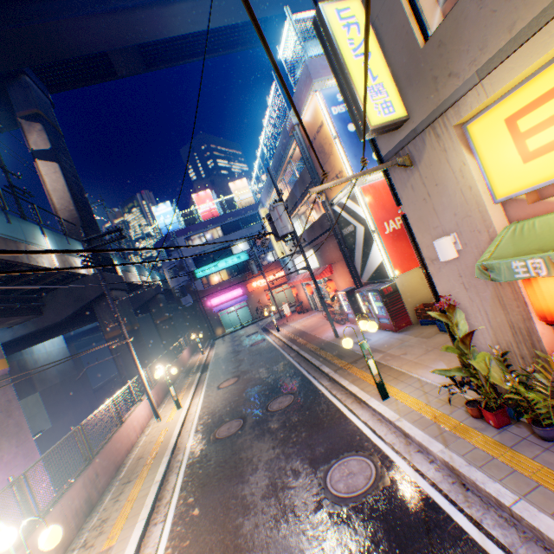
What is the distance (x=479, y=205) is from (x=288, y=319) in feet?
77.7

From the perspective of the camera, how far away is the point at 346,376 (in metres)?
9.85

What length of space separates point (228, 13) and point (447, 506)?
97.2ft

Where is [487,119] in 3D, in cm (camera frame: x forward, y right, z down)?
(414, 315, -235)

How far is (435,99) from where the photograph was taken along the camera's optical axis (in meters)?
4.63

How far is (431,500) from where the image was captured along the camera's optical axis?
458cm

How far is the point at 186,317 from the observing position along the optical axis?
1571 inches

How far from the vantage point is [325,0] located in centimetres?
611

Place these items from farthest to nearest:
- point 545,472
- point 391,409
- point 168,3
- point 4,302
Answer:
point 168,3 > point 4,302 > point 391,409 > point 545,472

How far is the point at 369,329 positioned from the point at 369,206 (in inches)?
272

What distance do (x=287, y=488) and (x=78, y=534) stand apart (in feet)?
18.7

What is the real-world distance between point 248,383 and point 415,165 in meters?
12.3

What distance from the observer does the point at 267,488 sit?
6.34 meters

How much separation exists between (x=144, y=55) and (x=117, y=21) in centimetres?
530

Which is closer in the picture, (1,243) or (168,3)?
(1,243)

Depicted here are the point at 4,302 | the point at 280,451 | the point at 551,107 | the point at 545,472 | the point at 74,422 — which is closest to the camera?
the point at 551,107

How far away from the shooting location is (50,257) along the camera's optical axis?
15.3 meters

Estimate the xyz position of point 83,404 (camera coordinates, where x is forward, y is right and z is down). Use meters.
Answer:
(27.50, -19.21, 12.68)

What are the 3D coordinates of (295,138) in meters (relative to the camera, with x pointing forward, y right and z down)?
(15.44, 1.04, -7.74)

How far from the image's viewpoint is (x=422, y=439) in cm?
565

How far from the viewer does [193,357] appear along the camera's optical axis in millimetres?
28453

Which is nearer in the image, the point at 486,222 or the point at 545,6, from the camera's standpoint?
the point at 545,6

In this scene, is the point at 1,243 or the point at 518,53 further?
the point at 1,243
